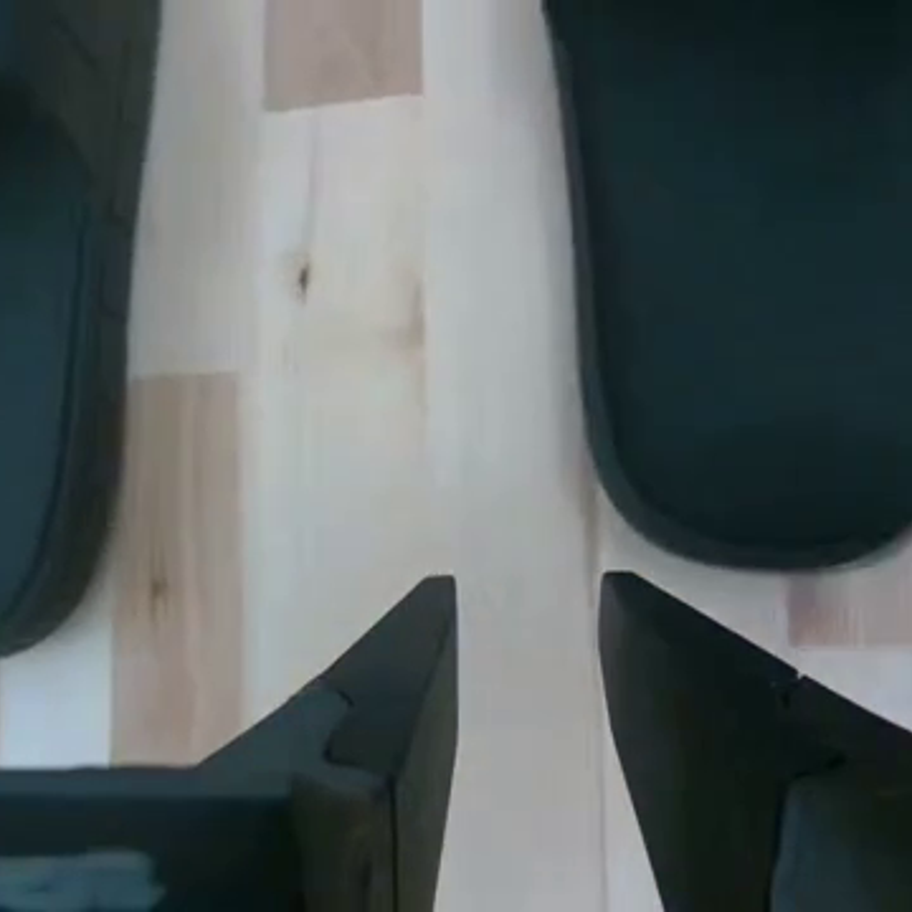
Please estimate how far the black slide at 773,115 lies ahead of the gripper tips along its pointing axis. Around 9.7 centimeters
Please say whether the black slide at 773,115 lies to the right of the robot's hand. Yes
